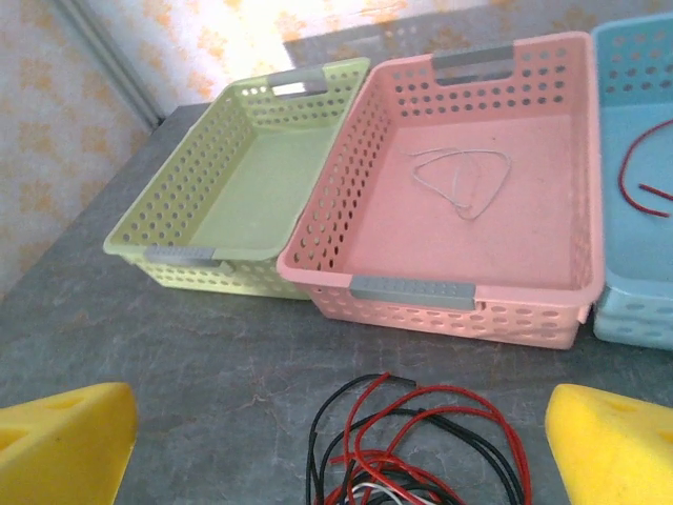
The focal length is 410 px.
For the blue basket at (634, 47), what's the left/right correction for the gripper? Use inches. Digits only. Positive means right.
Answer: +10.5
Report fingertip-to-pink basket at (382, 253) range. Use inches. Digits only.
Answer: 11.6
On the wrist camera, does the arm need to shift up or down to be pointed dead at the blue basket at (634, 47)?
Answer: up
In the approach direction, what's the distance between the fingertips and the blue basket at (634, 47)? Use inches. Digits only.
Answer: 13.5
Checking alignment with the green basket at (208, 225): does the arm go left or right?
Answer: left
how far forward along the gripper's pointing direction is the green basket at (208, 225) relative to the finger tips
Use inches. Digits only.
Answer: 15.4
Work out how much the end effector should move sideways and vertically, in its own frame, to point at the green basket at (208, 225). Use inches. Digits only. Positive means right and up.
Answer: -6.3, -4.7
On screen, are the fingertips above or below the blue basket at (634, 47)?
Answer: below
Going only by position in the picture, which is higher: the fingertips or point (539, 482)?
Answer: the fingertips
